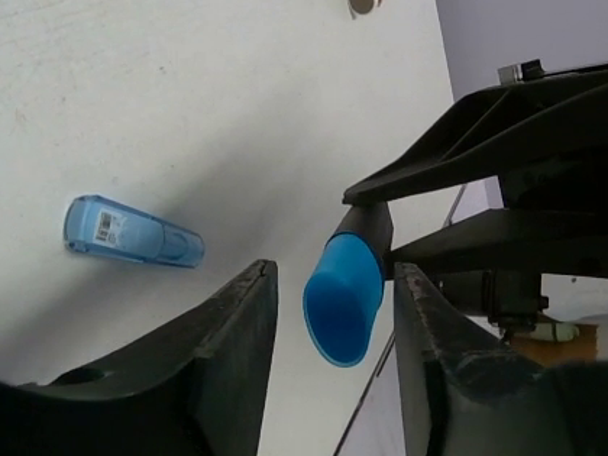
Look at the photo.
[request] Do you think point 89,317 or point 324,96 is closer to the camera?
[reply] Point 89,317, I think.
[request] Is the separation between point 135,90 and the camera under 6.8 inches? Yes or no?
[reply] No
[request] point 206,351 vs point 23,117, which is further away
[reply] The farther one is point 23,117.
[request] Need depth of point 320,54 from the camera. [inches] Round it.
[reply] Roughly 18 inches.
